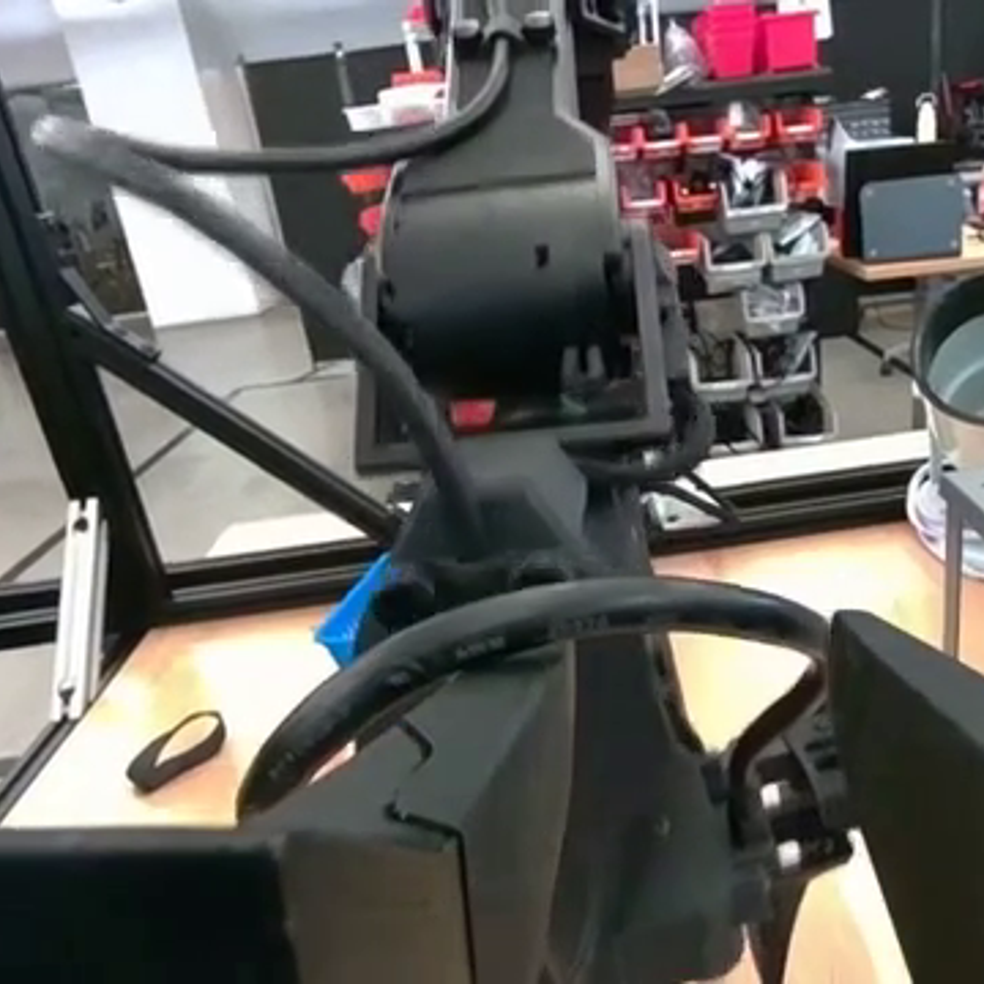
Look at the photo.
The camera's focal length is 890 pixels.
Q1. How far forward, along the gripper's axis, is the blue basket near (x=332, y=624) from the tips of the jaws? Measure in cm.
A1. Something like 35.7 centimetres.

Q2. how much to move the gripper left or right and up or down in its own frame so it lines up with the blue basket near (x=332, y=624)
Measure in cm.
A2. Go 17.5 centimetres to the left and 19.5 centimetres down.

